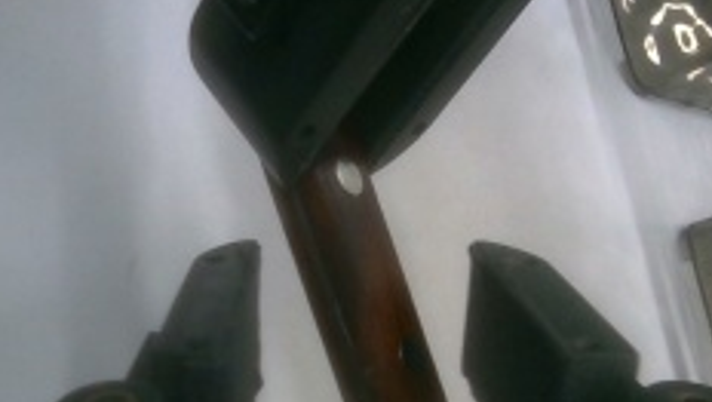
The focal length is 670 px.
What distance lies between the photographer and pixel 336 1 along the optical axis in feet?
0.248

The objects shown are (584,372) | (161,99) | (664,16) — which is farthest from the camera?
(664,16)

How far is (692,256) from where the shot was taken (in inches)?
9.95

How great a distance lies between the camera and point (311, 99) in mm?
80

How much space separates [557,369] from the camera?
0.072 metres

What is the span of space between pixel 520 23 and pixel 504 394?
189mm

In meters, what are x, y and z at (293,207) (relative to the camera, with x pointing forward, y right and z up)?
(0.092, -0.009, -0.001)

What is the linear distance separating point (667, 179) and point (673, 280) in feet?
0.141

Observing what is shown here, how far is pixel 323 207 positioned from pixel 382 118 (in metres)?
0.017

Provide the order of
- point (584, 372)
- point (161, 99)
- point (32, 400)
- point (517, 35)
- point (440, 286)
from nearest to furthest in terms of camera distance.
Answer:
point (584, 372) < point (32, 400) < point (161, 99) < point (440, 286) < point (517, 35)

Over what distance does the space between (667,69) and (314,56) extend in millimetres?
226

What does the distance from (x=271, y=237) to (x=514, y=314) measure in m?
0.083

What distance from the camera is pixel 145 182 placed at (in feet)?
0.464

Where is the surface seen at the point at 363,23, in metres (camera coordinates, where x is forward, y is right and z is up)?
(0.074, 0.001, 0.019)

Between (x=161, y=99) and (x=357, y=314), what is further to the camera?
(x=161, y=99)

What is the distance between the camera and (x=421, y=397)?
8.8 centimetres

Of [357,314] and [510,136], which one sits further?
[510,136]

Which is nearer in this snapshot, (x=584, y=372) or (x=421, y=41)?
(x=584, y=372)

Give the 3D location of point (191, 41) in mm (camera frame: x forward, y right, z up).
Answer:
(90, -22, 21)

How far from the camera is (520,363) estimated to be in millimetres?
80

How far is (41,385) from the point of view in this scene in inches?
4.53

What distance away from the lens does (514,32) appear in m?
0.243

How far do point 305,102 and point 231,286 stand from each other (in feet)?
0.081
